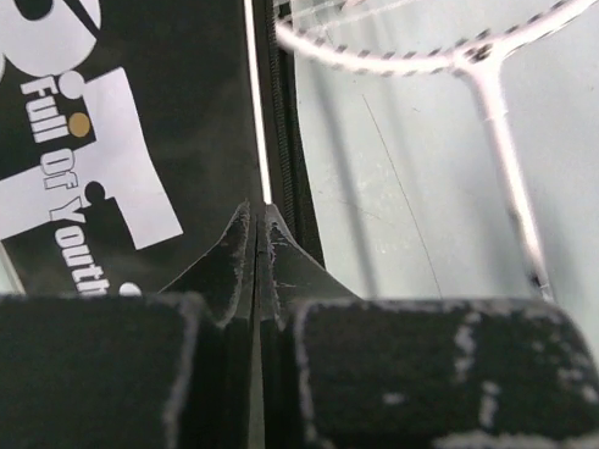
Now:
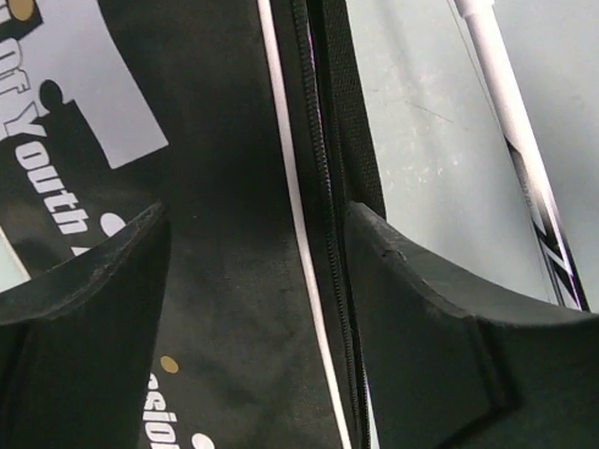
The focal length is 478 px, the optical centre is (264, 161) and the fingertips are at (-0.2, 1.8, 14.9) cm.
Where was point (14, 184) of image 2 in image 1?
[47, 258]
